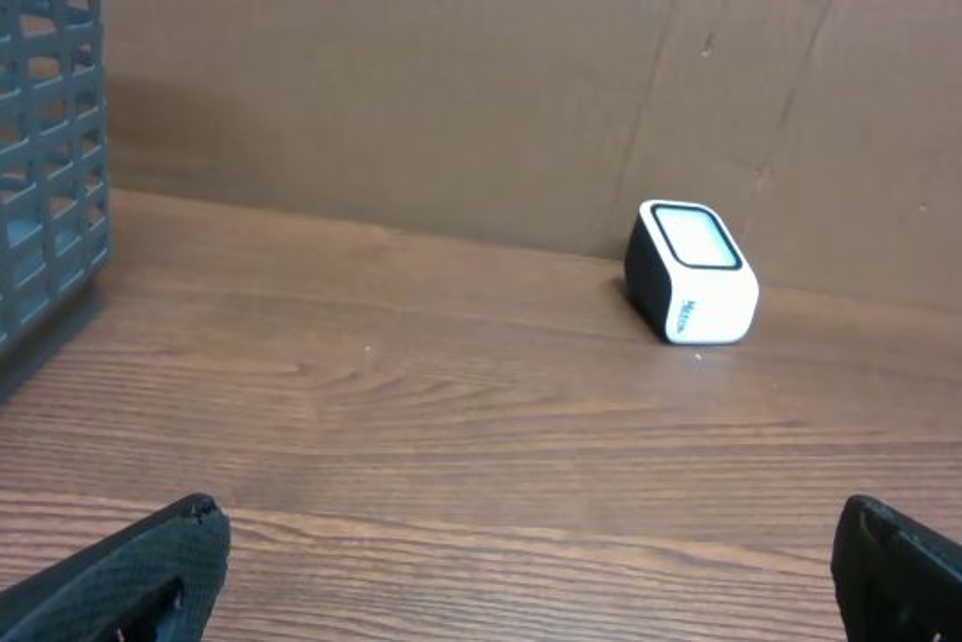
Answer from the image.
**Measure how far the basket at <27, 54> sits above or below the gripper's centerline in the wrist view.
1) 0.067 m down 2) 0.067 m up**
2

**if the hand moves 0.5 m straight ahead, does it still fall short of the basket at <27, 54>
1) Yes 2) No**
2

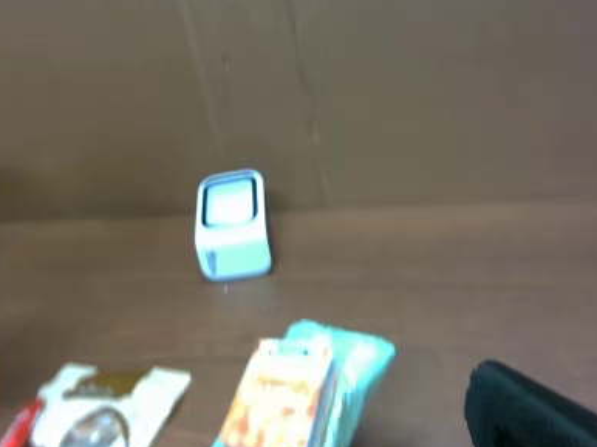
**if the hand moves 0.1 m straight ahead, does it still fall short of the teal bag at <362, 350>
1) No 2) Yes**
2

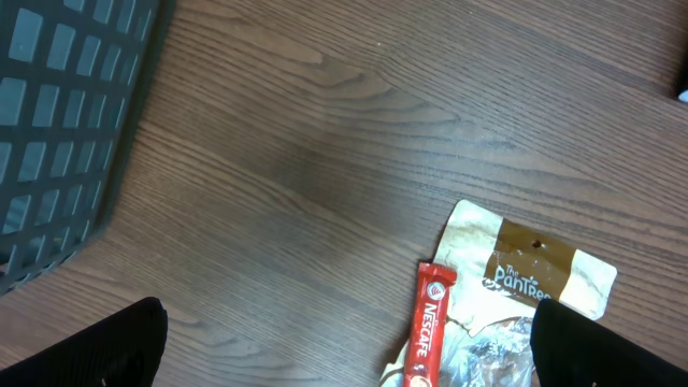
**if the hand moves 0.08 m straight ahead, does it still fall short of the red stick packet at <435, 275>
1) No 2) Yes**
2

